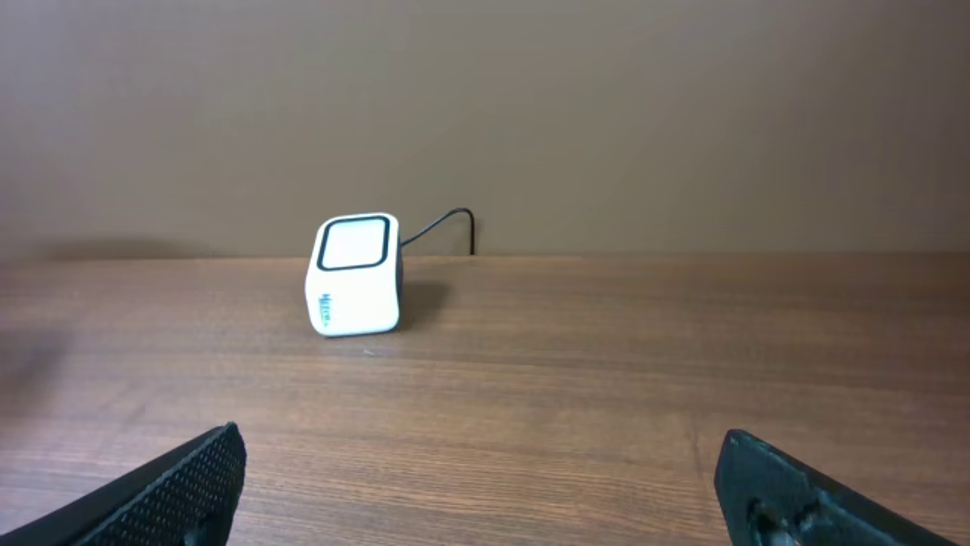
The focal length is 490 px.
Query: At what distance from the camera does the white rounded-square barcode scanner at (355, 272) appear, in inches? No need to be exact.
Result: Roughly 19in
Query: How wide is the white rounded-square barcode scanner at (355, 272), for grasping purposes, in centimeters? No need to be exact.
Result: Roughly 9cm
